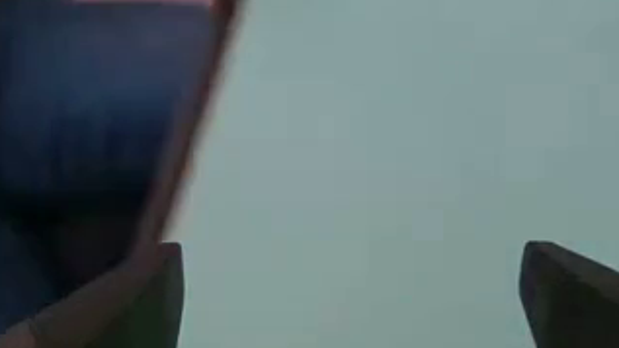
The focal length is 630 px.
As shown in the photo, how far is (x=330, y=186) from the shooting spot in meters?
0.250

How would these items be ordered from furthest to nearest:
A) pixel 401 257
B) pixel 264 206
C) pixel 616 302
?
pixel 264 206, pixel 401 257, pixel 616 302

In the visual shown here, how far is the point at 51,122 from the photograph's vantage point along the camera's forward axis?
22.09 inches

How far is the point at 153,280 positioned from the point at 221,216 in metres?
0.175

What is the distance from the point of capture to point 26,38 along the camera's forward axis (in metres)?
0.589

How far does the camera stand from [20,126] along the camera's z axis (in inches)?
22.36

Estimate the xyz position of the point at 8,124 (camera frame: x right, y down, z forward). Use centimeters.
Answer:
(-27.8, -4.6, 57.1)

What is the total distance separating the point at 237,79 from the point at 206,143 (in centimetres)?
3.4

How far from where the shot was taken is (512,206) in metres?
0.222

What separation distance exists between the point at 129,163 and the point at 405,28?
14.00 inches

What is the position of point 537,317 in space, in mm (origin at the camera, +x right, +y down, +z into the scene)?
(36, 23, 101)

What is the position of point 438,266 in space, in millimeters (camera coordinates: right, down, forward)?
(45, 32, 222)

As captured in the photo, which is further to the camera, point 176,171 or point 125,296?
point 176,171

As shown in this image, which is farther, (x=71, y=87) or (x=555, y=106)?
(x=71, y=87)

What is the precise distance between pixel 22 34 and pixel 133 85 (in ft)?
0.474

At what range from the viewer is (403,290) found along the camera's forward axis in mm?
223

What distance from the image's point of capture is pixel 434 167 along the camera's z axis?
0.238 m

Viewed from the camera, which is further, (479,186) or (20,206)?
(20,206)

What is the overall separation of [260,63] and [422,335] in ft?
0.462

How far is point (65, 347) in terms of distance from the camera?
0.067 meters

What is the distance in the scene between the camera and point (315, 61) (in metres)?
0.277

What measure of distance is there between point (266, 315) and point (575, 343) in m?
0.159

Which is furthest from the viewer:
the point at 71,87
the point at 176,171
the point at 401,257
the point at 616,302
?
the point at 71,87
